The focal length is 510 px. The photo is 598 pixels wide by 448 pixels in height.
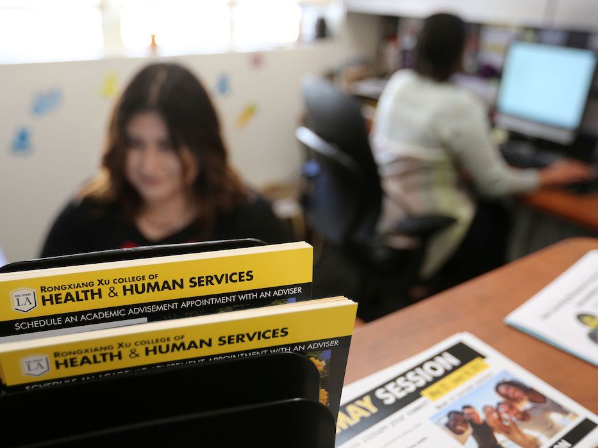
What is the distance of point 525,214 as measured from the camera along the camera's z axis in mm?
2257

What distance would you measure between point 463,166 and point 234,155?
51.9 inches

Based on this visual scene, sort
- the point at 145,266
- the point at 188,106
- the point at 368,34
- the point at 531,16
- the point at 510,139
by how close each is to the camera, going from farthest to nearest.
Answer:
the point at 368,34, the point at 510,139, the point at 531,16, the point at 188,106, the point at 145,266

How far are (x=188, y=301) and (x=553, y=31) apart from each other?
7.19 feet

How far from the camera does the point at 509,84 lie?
2248mm

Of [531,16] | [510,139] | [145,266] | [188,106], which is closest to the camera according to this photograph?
[145,266]

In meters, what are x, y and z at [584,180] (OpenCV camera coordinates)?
(1.04, -0.16, 1.89)

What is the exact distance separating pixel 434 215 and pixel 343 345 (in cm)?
148

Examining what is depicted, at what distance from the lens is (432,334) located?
0.78m

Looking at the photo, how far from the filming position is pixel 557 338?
772mm

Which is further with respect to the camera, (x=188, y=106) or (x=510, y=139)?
(x=510, y=139)

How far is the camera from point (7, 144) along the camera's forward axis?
217cm

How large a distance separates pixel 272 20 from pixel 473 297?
7.99ft

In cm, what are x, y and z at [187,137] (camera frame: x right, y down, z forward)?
(-26, -20, 116)

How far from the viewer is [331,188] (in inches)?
74.7

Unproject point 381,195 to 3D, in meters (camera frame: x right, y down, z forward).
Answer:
(0.28, -0.10, 1.73)

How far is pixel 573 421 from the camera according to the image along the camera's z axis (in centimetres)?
63

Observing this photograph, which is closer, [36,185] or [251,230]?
[251,230]

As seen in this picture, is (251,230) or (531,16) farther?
(531,16)

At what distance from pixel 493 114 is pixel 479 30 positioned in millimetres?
469

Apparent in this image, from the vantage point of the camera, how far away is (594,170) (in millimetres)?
2041

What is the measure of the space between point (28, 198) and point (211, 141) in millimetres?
1508

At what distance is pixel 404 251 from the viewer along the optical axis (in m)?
1.85
